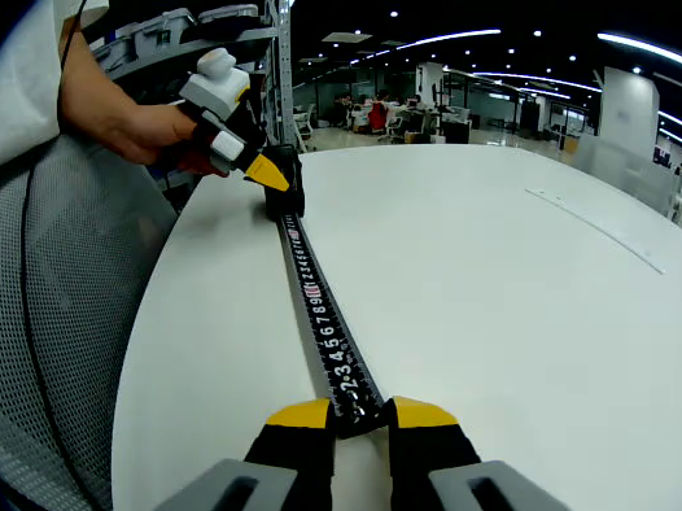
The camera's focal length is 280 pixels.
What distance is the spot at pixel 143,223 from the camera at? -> 294 mm
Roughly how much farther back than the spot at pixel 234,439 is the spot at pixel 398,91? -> 5272 mm
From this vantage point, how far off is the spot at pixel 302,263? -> 223 mm
